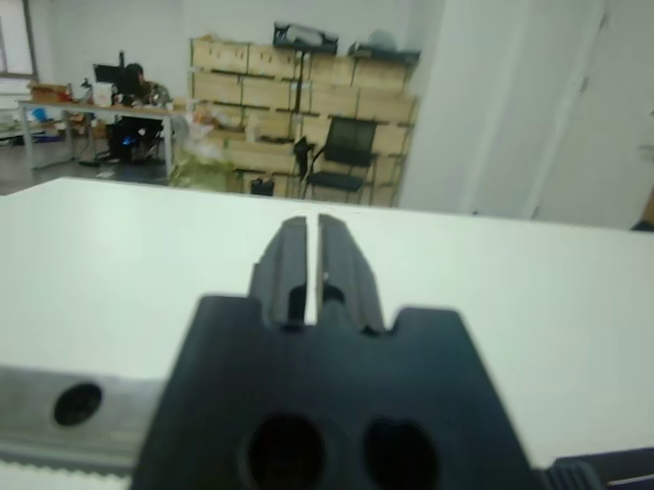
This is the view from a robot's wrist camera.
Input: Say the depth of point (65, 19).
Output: about 2.967 m
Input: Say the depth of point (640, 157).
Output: about 1.691 m
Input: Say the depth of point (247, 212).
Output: about 0.491 m
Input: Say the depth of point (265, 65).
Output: about 2.490 m
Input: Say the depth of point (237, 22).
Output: about 2.774 m
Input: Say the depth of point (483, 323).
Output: about 0.303 m
